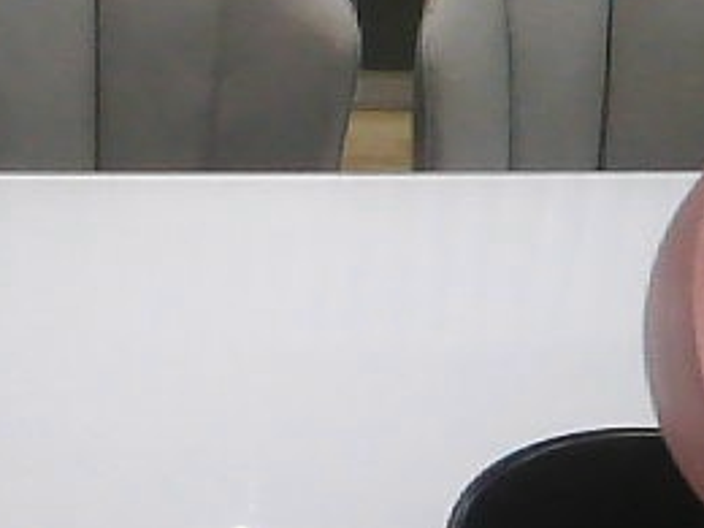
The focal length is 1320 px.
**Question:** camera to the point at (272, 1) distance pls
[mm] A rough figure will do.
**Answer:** Somewhere near 1249 mm.

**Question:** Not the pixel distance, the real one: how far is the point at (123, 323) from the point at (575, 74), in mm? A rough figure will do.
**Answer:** Approximately 783 mm.

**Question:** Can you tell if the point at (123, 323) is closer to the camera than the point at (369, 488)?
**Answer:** no

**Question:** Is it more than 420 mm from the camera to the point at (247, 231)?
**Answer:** yes

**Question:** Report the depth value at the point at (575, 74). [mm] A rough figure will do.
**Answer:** Roughly 1361 mm from the viewpoint.

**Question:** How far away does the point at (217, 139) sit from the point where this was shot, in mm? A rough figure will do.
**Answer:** I'd say 1304 mm.

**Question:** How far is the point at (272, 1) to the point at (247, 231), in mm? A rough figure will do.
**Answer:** That's roughly 486 mm.

